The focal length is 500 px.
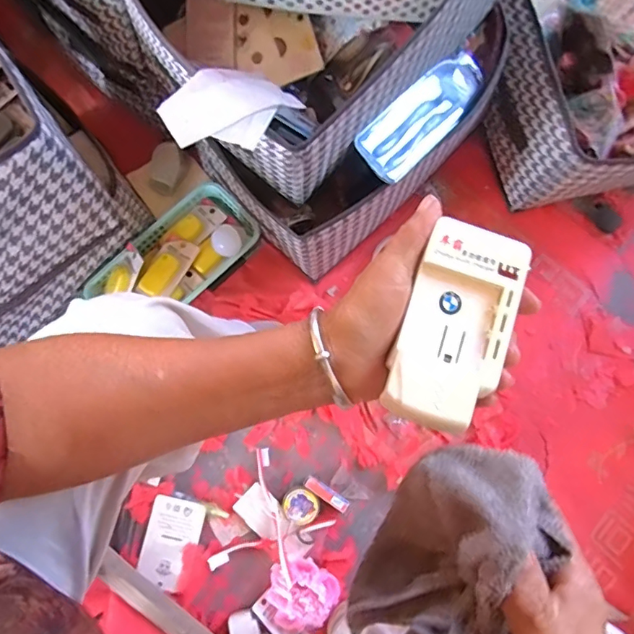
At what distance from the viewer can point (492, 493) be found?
0.222 m

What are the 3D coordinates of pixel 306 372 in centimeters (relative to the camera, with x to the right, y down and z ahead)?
(-0.6, 3.1, 27.7)

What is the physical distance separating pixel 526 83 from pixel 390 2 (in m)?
0.274

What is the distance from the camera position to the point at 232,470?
0.729m

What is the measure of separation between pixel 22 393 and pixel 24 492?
5.3 cm

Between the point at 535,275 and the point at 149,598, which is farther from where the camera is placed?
the point at 535,275

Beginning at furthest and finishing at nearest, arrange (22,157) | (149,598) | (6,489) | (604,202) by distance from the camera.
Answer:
1. (604,202)
2. (149,598)
3. (22,157)
4. (6,489)

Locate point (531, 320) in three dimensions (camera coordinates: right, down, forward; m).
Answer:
(0.335, 0.005, 0.775)

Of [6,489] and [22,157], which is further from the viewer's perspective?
[22,157]

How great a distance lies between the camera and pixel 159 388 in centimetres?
26.4

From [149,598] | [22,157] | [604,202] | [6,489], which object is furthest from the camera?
[604,202]

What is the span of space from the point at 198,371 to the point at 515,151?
0.664 m

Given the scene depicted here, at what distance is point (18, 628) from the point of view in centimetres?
20.9

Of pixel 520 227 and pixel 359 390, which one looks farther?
pixel 520 227

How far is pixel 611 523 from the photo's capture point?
702mm

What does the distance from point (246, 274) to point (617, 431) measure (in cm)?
60.9

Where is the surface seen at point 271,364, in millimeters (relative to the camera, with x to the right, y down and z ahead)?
(-25, 26, 274)

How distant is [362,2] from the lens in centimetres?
52.8

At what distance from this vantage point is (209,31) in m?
0.586

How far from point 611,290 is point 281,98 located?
60.1cm

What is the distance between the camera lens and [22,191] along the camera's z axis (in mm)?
500

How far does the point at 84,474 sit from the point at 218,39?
52.3cm

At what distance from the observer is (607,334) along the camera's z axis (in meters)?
0.759
